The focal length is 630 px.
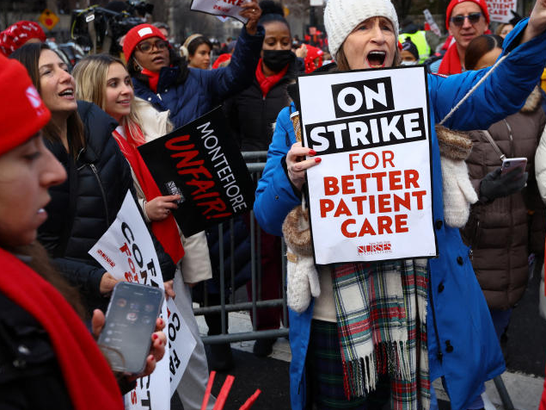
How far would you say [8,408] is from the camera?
931mm

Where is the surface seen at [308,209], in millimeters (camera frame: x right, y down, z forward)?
(129, 17, 2276)

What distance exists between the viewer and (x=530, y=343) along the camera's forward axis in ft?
14.4

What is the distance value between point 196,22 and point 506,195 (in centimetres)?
6478

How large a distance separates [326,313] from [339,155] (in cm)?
60

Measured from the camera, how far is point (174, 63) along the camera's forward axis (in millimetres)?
5012

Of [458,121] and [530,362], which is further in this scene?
[530,362]

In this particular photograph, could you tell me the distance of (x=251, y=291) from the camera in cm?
449

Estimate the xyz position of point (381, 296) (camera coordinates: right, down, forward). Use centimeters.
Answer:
(41, 34, 233)

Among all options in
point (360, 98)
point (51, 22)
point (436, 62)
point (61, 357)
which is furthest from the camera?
point (51, 22)

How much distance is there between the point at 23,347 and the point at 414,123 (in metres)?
1.62

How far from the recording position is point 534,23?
81.0 inches

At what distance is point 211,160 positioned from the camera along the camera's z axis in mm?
3318

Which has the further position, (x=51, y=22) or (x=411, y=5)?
(x=411, y=5)

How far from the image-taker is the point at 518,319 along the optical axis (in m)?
4.81

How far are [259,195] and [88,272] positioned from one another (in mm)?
734

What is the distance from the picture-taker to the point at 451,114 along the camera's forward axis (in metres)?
2.34

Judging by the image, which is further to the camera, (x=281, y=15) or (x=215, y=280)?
(x=281, y=15)

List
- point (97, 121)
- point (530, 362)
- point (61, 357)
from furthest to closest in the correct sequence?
point (530, 362) > point (97, 121) > point (61, 357)

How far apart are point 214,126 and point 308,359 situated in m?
1.39

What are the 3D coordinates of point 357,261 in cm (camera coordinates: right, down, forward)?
(30, 20, 221)

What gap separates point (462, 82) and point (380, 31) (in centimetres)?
37

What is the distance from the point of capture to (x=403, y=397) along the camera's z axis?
7.77 feet
